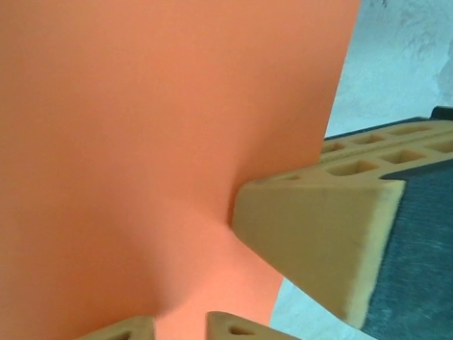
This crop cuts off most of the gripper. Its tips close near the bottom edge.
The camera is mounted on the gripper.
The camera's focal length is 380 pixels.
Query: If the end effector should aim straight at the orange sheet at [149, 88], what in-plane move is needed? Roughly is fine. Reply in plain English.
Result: The move is 1 centimetre left and 6 centimetres up.
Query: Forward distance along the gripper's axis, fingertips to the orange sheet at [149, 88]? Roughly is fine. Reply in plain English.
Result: Close to 2 centimetres.
